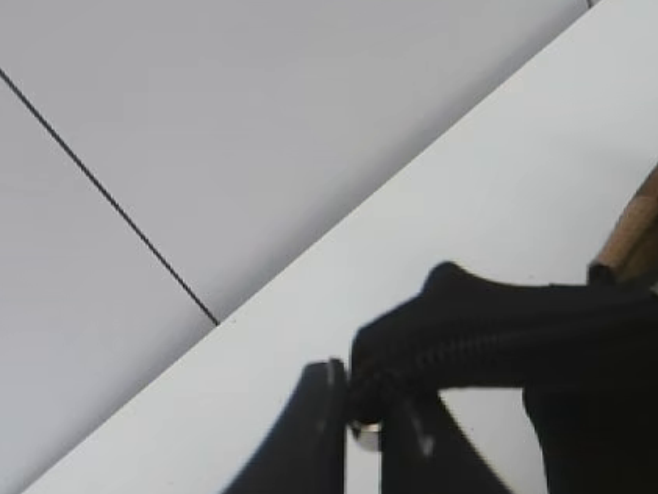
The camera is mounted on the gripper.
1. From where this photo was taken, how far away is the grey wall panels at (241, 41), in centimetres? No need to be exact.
Its depth is about 45 cm.
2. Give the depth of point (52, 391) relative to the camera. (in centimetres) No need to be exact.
Point (52, 391) sits about 47 cm away.
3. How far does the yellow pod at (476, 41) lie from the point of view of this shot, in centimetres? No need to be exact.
This image doesn't seem to have a yellow pod in it.
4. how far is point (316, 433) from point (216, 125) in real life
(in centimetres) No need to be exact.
They're about 39 cm apart.
